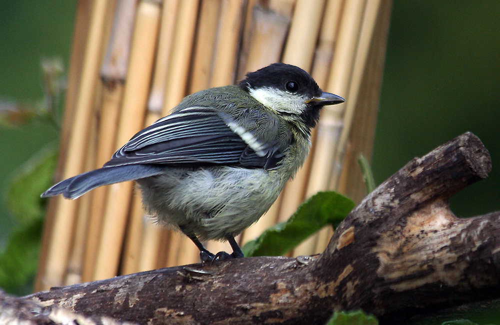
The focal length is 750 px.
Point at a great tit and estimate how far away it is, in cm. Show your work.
Location: (219, 155)
Edges: (41, 196), (336, 95)
Span in pixels = √((336 − 41)² + (196 − 95)²) = 312 px
True span ≈ 12.0 cm
Depth = focal length × true span ÷ span in pixels = 750 × 12.0 ÷ 312 = 28.8 cm
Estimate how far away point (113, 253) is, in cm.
32.3
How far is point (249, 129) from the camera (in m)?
0.300
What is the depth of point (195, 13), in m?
0.324
